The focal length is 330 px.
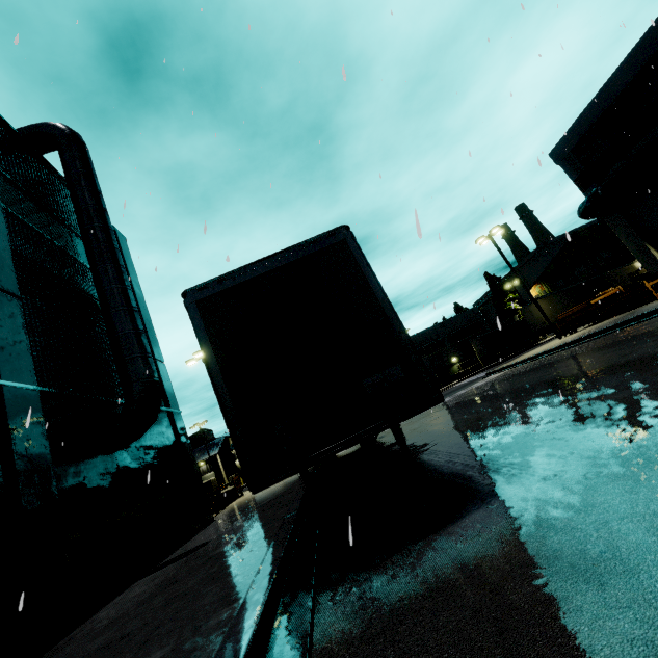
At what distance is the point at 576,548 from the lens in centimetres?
237

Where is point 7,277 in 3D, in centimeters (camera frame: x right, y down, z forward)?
(-803, -130, 834)

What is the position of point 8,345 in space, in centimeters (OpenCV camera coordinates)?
(-717, 38, 748)

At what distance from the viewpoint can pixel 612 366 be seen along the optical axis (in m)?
7.93

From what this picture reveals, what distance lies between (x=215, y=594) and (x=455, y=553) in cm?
319

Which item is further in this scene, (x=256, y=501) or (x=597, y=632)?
(x=256, y=501)

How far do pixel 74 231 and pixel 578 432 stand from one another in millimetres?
16996

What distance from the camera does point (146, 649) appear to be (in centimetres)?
357

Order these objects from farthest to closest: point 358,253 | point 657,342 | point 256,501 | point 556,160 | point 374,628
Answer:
point 556,160 > point 256,501 > point 657,342 > point 358,253 > point 374,628

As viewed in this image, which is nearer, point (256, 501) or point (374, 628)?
point (374, 628)

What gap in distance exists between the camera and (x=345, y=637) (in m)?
2.62

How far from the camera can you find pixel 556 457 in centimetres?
414

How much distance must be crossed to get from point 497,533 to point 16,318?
10565 millimetres

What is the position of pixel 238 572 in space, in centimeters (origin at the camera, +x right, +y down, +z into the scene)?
(-129, 349, 477)

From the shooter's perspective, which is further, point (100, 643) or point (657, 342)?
point (657, 342)

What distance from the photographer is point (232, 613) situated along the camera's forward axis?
340 cm

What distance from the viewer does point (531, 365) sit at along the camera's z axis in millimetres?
18535

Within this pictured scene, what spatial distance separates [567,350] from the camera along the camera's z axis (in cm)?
1711

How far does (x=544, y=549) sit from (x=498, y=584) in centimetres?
47

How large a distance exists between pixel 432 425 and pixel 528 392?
4.06 meters

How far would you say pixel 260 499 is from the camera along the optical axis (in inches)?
539

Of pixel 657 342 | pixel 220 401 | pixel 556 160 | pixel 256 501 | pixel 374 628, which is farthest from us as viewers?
pixel 556 160

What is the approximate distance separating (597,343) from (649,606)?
51.4 ft
